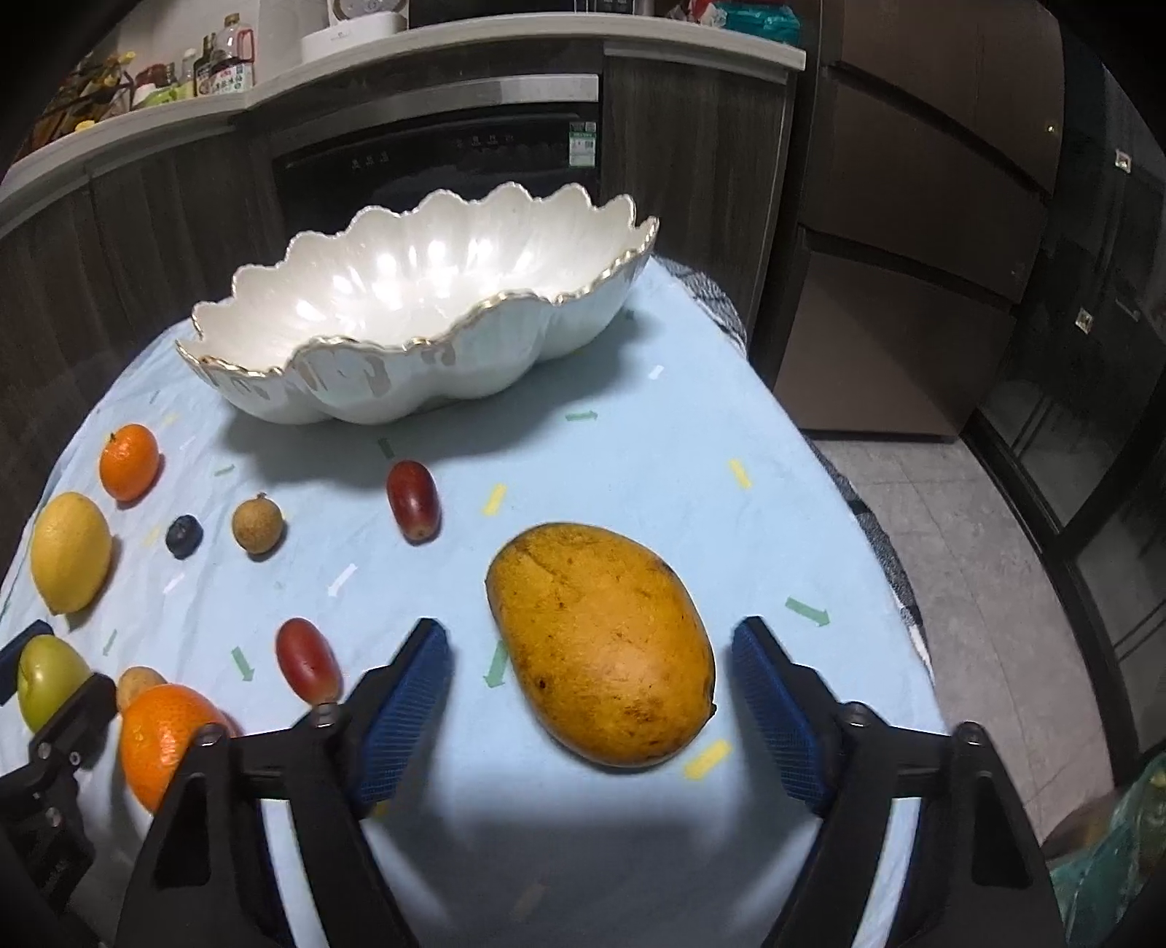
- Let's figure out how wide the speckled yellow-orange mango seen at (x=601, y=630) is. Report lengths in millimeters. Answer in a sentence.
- The width of the speckled yellow-orange mango seen at (x=601, y=630) is 45 millimeters.
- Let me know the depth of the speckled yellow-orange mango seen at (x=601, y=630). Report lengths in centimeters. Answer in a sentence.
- From the viewpoint of this photo, the speckled yellow-orange mango seen at (x=601, y=630) is 9.3 centimeters away.
